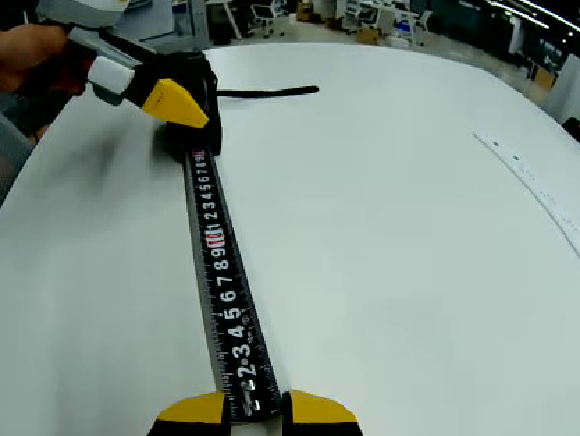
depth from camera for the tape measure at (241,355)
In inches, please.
4.8 inches

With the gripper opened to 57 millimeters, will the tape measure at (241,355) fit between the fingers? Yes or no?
Yes

